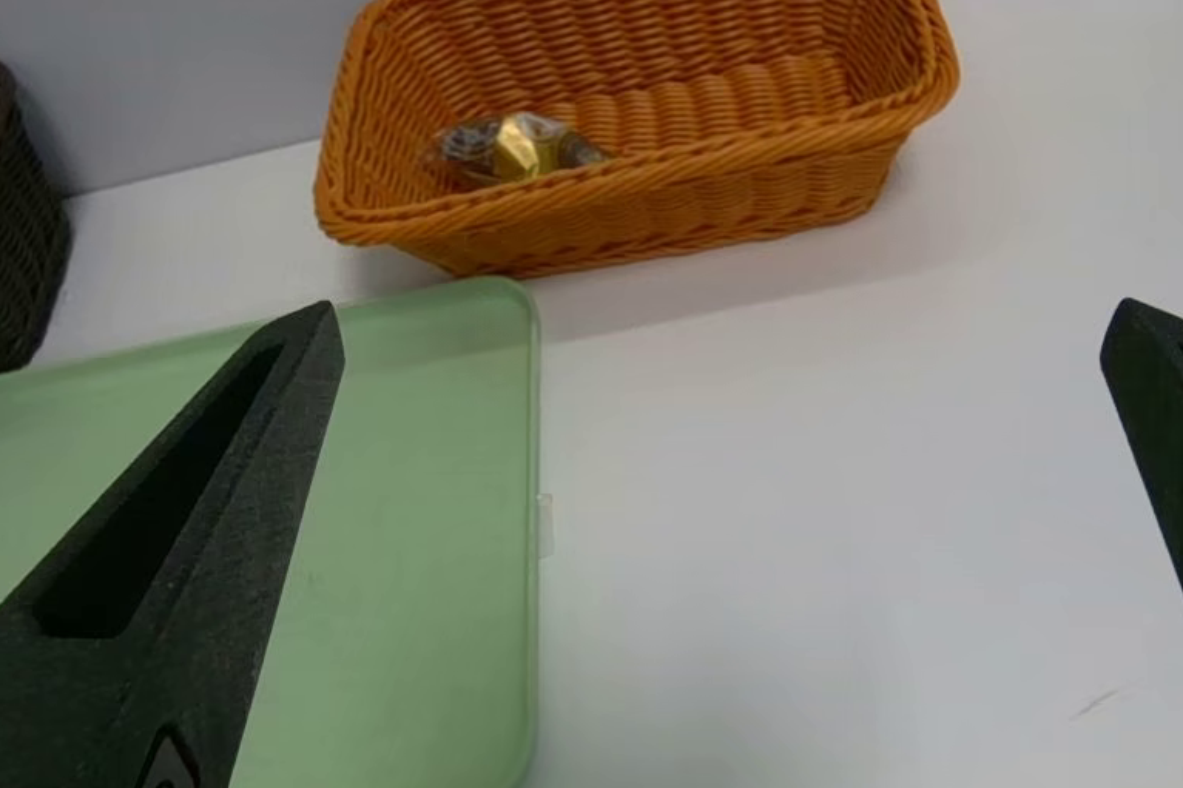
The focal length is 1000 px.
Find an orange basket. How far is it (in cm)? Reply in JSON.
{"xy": [724, 36], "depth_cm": 55.8}
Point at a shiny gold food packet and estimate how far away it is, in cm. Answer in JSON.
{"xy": [505, 148], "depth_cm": 52.0}
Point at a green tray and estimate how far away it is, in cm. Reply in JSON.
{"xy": [395, 696], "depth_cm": 40.1}
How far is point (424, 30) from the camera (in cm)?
56.3
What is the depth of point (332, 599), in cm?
43.4
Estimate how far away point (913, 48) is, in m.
0.440
